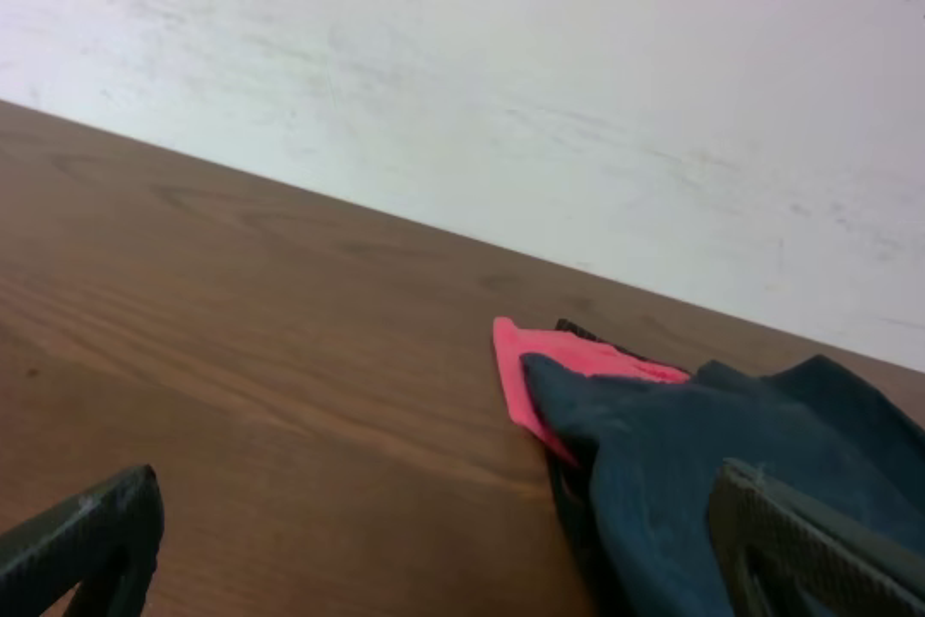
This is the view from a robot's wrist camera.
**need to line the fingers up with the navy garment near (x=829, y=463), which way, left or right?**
Right.

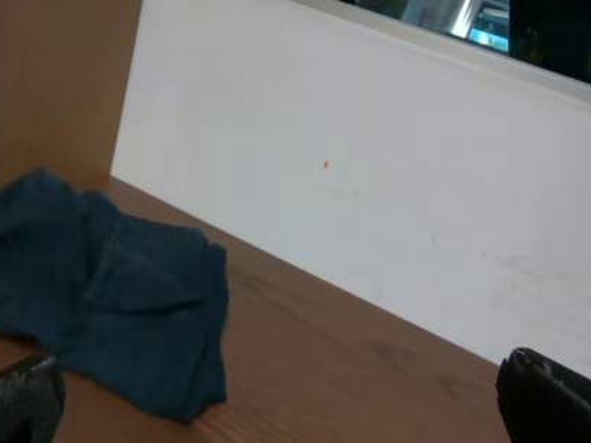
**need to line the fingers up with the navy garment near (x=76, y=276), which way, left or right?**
Left.

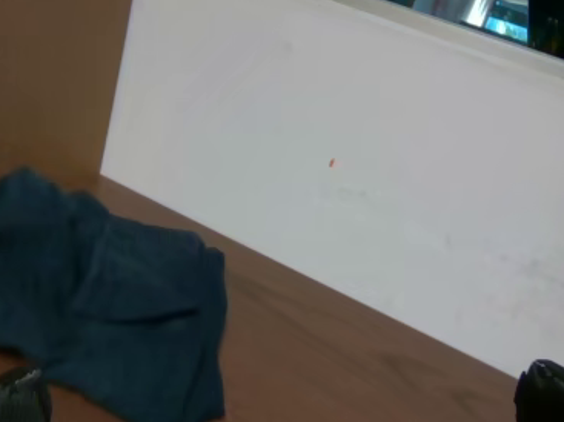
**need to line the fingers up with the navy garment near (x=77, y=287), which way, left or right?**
Left.

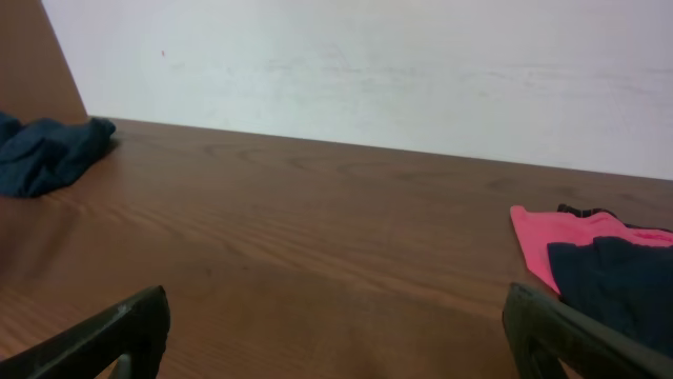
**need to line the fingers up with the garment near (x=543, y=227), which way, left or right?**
Right.

